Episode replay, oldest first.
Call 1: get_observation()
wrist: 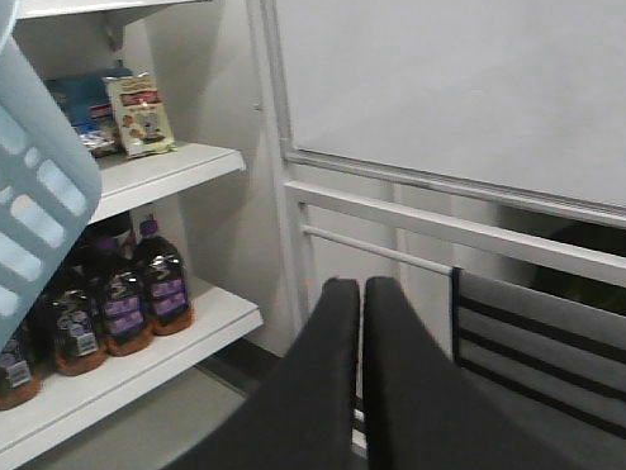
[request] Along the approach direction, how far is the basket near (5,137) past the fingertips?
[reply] approx. 11.2 centimeters
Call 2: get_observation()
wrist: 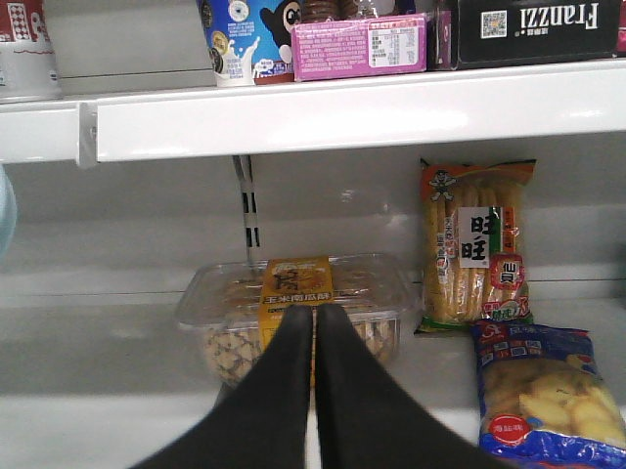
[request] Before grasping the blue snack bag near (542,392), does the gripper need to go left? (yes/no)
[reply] no
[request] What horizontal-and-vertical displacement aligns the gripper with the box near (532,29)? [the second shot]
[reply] 11.5 centimeters to the right; 7.2 centimeters up
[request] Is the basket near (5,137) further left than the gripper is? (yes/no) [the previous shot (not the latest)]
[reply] yes
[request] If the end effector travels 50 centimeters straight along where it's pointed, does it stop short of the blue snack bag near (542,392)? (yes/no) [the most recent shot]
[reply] no
